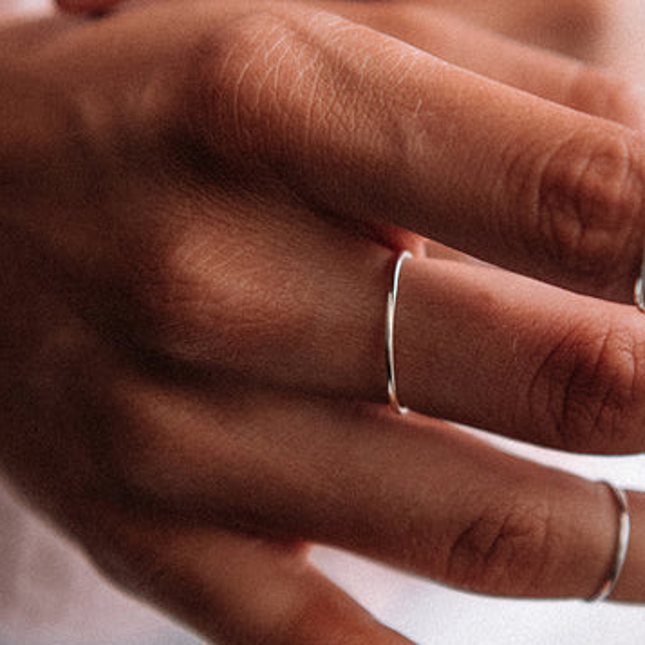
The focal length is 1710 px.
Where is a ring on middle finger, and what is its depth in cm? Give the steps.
Pixel: (391, 335)
Edge pixels: (391, 409), (401, 252)
Size in the image = sqrt((401 - 391)^2 + (409 - 252)^2) = 157 px
True size ≈ 1.8 cm
Depth = focal length * true size / size in the image = 1710 * 1.8 / 157 = 19.6 cm
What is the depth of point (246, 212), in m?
0.197
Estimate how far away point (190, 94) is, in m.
0.193
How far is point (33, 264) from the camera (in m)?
0.214
